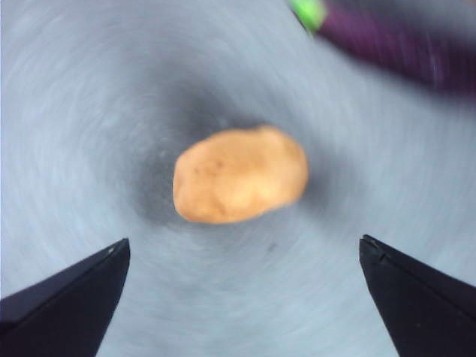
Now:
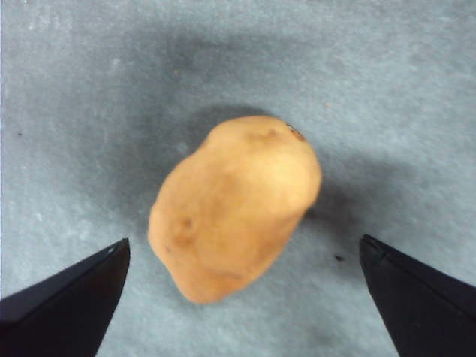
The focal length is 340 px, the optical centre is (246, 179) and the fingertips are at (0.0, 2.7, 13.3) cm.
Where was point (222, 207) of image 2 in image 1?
[248, 169]
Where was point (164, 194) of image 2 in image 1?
[217, 141]
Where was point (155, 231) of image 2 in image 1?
[196, 156]
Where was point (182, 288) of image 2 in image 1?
[184, 198]
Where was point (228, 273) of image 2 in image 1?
[221, 206]
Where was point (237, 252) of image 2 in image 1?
[237, 198]
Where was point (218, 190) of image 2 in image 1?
[252, 159]
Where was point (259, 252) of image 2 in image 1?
[249, 206]
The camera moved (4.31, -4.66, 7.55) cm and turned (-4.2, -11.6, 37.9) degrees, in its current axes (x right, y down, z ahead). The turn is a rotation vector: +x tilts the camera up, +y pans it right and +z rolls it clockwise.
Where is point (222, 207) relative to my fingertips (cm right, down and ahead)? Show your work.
In image 1: (248, 169)
Lens distortion: small
With the camera's turn undone = (248, 169) rotated by (4.2, 11.6, -37.9) degrees = (298, 124)
Disparity in y = 124 - 207 = -83 px
Pixels from centre = 124 - 179 = -55 px
Depth = (focal length * move down - pixels from centre * move ahead) / disparity = (340 * (-4.66) - (-55) * 7.55) / (-83) = (-1584.4 - (-415.25)) / (-83) = -1169.15 / (-83) = 14.1 cm
Right of the camera = (x - centre x) * depth / focal length = (222 - 246) * 14.1 / 340 = -1.0 cm
Down from the camera = (y - centre y) * depth / focal length = (207 - 179) * 14.1 / 340 = 1.2 cm
Offset = (right, down, depth) - fingertips = (-1.0, 1.2, 14.1) - (0.0, 2.7, 13.3) = (-1.0, -1.5, 0.8) cm
If I closed now, would that point be between the fingertips? maybe
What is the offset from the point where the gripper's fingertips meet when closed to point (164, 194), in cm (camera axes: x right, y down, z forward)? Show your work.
In image 1: (217, 141)
Lens distortion: small
With the camera's turn undone = (217, 141) rotated by (4.2, 11.6, -37.9) degrees = (256, 121)
Disparity in x = 256 - 164 = 92 px
Pixels from centre = 256 - 246 = 10 px
Depth = (focal length * move right - pixels from centre * move ahead) / disparity = (340 * 4.31 - 10 * 7.55) / 92 = (1465.4 - 75.5) / 92 = 1389.9 / 92 = 15.1 cm
Right of the camera = (x - centre x) * depth / focal length = (164 - 246) * 15.1 / 340 = -3.6 cm
Down from the camera = (y - centre y) * depth / focal length = (194 - 179) * 15.1 / 340 = 0.7 cm
Offset = (right, down, depth) - fingertips = (-3.6, 0.7, 15.1) - (0.0, 2.7, 13.3) = (-3.6, -2.0, 1.8) cm
If I closed now, would that point be between the fingertips? no
